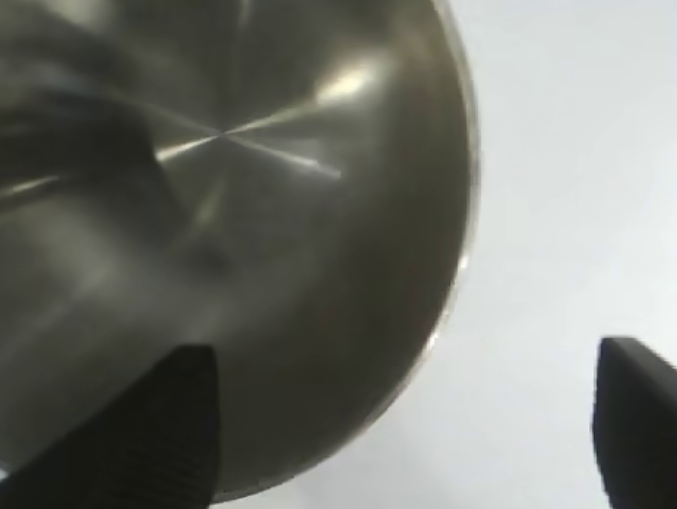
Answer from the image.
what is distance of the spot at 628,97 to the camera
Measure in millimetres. Roughly 272 millimetres from the viewpoint.
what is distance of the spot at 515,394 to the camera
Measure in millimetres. Roughly 308 millimetres from the viewpoint.
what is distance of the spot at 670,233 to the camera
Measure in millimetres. Roughly 281 millimetres from the viewpoint.
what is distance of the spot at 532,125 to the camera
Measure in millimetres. Roughly 282 millimetres from the viewpoint.
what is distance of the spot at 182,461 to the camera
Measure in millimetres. Roughly 106 millimetres from the viewpoint.
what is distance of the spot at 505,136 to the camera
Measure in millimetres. Roughly 285 millimetres from the viewpoint.
